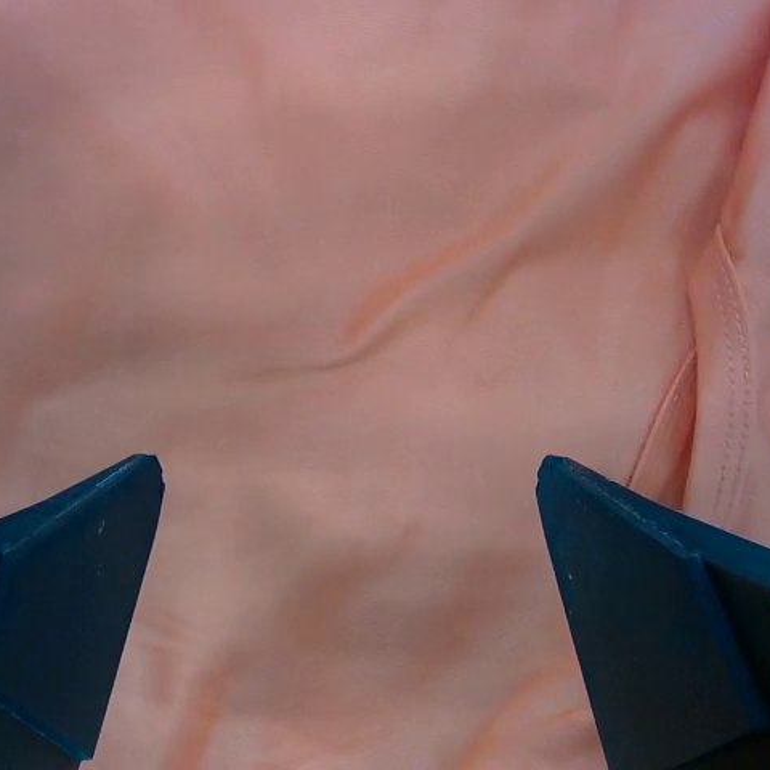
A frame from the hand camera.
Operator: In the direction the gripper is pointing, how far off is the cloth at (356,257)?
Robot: 0.072 meters
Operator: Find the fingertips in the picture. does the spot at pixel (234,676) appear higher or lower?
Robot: lower
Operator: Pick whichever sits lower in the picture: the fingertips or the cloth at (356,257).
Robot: the fingertips
